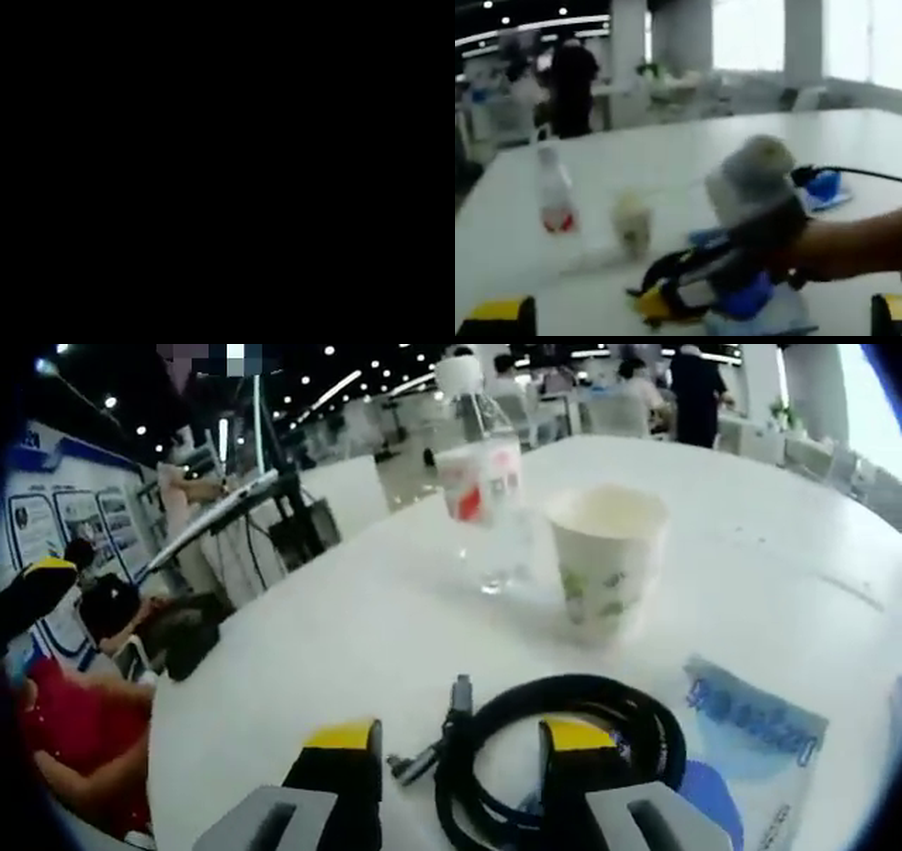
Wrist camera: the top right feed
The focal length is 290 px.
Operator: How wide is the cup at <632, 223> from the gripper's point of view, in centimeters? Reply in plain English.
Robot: The width across the cup at <632, 223> works out to 4.8 centimeters.
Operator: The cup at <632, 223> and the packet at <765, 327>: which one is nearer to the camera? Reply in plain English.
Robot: Of the cup at <632, 223> and the packet at <765, 327>, nearest the camera position is the packet.
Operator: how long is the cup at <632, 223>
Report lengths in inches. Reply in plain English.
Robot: At full length, the cup at <632, 223> measures close to 3.7 inches.
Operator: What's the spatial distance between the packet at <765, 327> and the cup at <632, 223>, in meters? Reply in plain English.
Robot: The straight-line distance between the packet at <765, 327> and the cup at <632, 223> is 0.205 meters.
